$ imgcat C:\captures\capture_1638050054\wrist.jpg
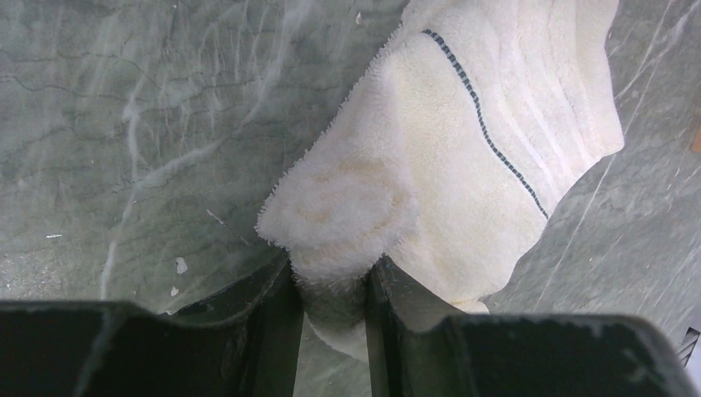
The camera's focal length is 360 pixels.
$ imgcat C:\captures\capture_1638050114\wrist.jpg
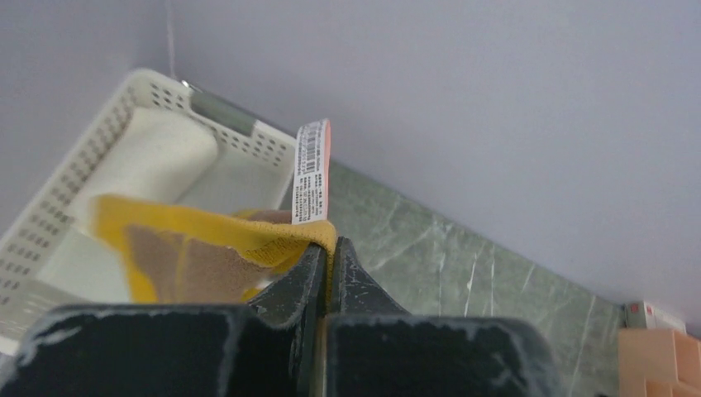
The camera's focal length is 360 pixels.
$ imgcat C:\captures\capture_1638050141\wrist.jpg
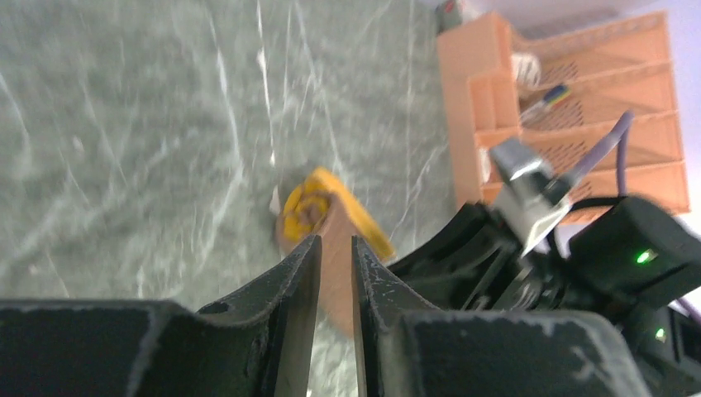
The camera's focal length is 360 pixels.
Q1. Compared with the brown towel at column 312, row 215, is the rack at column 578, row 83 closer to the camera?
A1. No

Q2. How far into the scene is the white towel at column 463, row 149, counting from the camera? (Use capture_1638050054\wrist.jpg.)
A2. 16.1cm

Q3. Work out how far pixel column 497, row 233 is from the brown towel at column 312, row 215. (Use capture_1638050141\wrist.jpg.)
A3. 13.9cm

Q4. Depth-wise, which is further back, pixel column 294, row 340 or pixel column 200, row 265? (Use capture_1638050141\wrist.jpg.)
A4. Pixel column 200, row 265

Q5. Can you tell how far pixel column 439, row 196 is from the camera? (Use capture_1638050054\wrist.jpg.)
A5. 16.5cm

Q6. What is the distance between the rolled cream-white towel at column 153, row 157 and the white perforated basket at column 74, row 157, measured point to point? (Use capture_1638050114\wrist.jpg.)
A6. 7.0cm

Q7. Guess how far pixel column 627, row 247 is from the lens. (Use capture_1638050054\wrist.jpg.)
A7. 33.4cm

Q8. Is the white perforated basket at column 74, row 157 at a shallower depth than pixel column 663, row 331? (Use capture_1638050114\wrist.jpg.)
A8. Yes

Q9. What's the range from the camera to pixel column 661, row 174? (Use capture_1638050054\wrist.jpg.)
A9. 31.6cm

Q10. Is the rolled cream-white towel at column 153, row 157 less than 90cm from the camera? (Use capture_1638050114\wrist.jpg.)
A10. Yes

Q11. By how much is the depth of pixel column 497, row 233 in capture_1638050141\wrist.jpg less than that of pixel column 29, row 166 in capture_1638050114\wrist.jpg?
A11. 4.6cm

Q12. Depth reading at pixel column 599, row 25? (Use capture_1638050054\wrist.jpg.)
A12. 17.4cm

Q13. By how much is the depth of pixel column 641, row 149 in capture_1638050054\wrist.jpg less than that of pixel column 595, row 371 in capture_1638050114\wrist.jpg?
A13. 32.4cm

